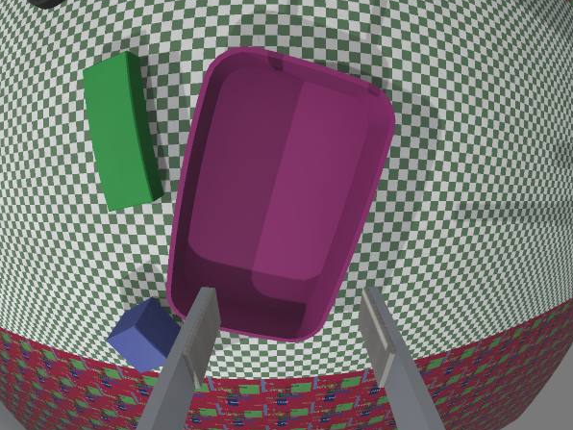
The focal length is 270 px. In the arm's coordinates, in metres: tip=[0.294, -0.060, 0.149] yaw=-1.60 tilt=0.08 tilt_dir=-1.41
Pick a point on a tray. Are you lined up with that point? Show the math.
Tray: at (275, 190)
Where the gripper would land: (276, 211)
Gap right in the image ≈ 0.000 m
Gap up in the image ≈ 0.017 m
Image right, in the arm's axes = (cos(yaw), sin(yaw)) = (cos(-1.60), sin(-1.60)) = (-0.029, -1.000)
Image up, in the arm's axes = (-sin(yaw), cos(yaw)) = (1.000, -0.029)
Move = gap right * image right + gap up * image up = 0.000 * (-0.029, -1.000) + 0.017 * (1.000, -0.029) = (0.017, 0.000) m
Target = tip + move = (0.294, -0.060) + (0.017, 0.000) = (0.311, -0.060) m
Length of the move = sqrt(0.017^2 + 0.000^2) = 0.017 m
Lined up (within 0.02 m)? 0.017 < 0.02, so yes
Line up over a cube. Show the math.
Cube: at (144, 336)
Where the gripper would land: (276, 211)
Gap right in the image ≈ -0.122 m
Gap up in the image ≈ -0.099 m
Image right, in the arm's axes = (cos(yaw), sin(yaw)) = (cos(-1.60), sin(-1.60)) = (-0.029, -1.000)
Image up, in the arm's axes = (-sin(yaw), cos(yaw)) = (1.000, -0.029)
Move = gap right * image right + gap up * image up = -0.122 * (-0.029, -1.000) + (-0.099) * (1.000, -0.029) = (-0.095, 0.125) m
Target = tip + move = (0.294, -0.060) + (-0.095, 0.125) = (0.199, 0.065) m
Length of the move = sqrt((-0.095)^2 + 0.125^2) = 0.157 m
Lined up already (within 0.02 m)? 0.157 >= 0.02, so no
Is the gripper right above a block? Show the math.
Block: at (121, 132)
Where the gripper would land: (276, 211)
Gap right in the image ≈ -0.119 m
Gap up in the image ≈ 0.073 m
Image right, in the arm's axes = (cos(yaw), sin(yaw)) = (cos(-1.60), sin(-1.60)) = (-0.029, -1.000)
Image up, in the arm's axes = (-sin(yaw), cos(yaw)) = (1.000, -0.029)
Move = gap right * image right + gap up * image up = -0.119 * (-0.029, -1.000) + 0.073 * (1.000, -0.029) = (0.076, 0.117) m
Target = tip + move = (0.294, -0.060) + (0.076, 0.117) = (0.370, 0.057) m
Length of the move = sqrt(0.076^2 + 0.117^2) = 0.140 m
Lined up (within 0.02 m)? 0.140 >= 0.02, so no
